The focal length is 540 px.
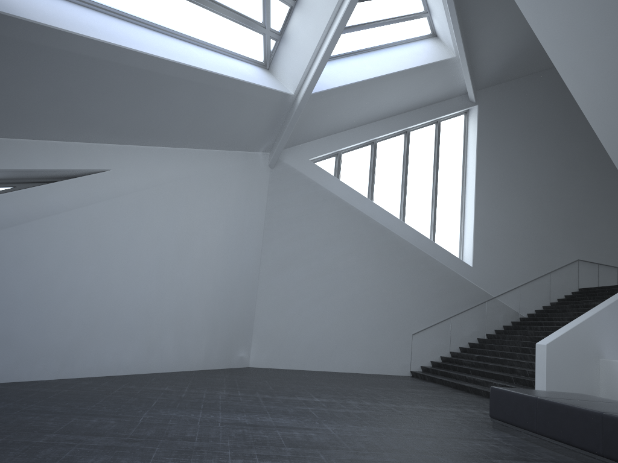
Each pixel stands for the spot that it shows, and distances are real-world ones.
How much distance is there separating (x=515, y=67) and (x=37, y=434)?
19.3 meters

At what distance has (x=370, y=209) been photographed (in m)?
16.6

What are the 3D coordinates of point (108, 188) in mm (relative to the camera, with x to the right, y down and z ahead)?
(-3580, -770, 9549)

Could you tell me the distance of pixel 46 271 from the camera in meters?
8.31

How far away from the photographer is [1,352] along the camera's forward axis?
762 centimetres

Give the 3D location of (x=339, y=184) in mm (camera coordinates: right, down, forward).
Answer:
(927, -1422, 16271)

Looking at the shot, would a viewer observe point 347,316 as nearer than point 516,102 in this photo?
Yes

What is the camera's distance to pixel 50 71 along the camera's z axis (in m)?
7.64

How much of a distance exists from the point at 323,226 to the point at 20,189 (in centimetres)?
887

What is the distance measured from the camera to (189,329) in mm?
11805

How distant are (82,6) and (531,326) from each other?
14879 millimetres

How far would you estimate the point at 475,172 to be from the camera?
18.8 metres

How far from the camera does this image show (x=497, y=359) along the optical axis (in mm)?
14320

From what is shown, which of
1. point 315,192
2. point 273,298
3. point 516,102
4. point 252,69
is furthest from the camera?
point 516,102

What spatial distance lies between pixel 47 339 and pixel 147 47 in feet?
16.5

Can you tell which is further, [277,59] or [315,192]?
[315,192]

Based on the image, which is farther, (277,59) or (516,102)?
(516,102)

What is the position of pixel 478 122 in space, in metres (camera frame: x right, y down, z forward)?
(6.03, -3.88, 19.07)

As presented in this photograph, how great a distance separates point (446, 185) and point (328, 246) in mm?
5659

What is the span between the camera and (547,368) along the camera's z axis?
998 centimetres

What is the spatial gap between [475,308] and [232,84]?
1137cm

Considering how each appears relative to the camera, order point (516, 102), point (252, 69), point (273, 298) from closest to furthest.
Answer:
point (252, 69), point (273, 298), point (516, 102)

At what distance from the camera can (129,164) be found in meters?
10.2
